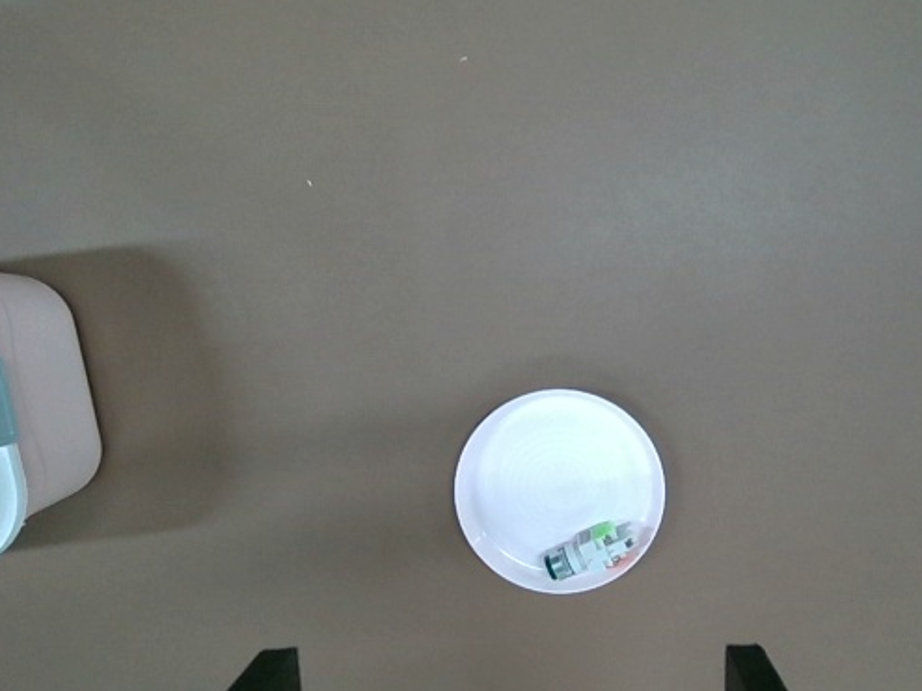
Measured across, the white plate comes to 7.2 in.
